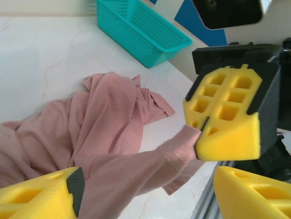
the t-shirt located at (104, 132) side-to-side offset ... 8.1cm to the left.
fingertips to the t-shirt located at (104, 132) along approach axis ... 21.9cm.
